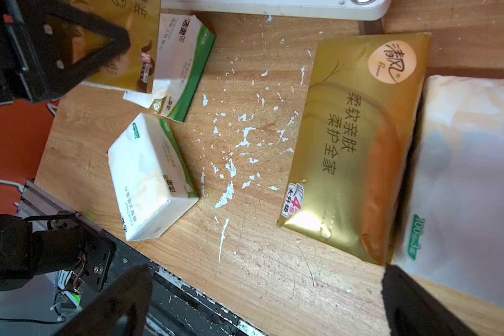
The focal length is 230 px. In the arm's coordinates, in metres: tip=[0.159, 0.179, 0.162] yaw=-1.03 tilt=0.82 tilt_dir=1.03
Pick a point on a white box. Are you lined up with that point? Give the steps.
White box: at (156, 194)
Going straight down, the gripper lands at: (341, 238)
Gap right in the picture ≈ -0.203 m
Gap up in the picture ≈ 0.040 m
Picture right, in the arm's axes = (cos(yaw), sin(yaw)) = (cos(-1.03), sin(-1.03)) = (0.515, -0.857)
Picture up, in the arm's axes = (-sin(yaw), cos(yaw)) = (0.857, 0.515)
Move = gap right · picture right + gap up · picture up = -0.203 · (0.515, -0.857) + 0.040 · (0.857, 0.515) = (-0.070, 0.195) m
Target = tip + move = (0.159, 0.179) + (-0.070, 0.195) = (0.089, 0.374) m
Length of the move = √((-0.070)² + 0.195²) = 0.207 m
Lined up (within 0.02 m)? 0.207 ≥ 0.02, so no
